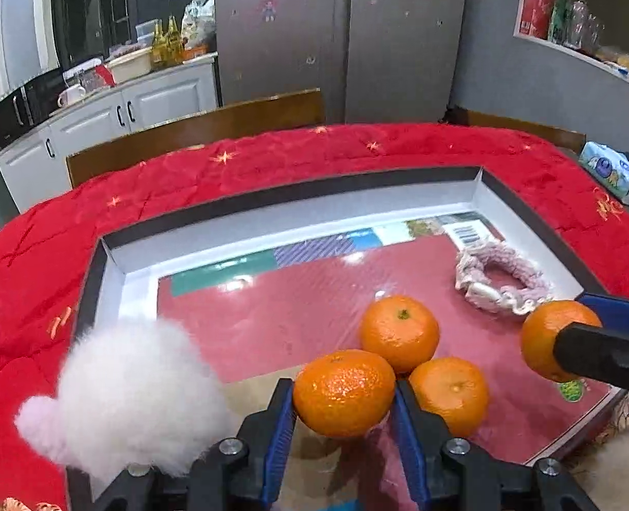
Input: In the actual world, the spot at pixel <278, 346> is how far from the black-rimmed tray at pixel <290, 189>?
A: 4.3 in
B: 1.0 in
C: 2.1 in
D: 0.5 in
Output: A
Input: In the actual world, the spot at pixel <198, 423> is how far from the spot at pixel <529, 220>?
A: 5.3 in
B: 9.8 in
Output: B
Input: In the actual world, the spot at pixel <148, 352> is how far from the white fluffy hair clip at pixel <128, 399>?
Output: 0.5 in
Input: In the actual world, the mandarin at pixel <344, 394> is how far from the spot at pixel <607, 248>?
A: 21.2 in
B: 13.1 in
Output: B
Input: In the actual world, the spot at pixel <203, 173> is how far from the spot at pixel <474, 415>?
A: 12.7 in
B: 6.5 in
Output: A
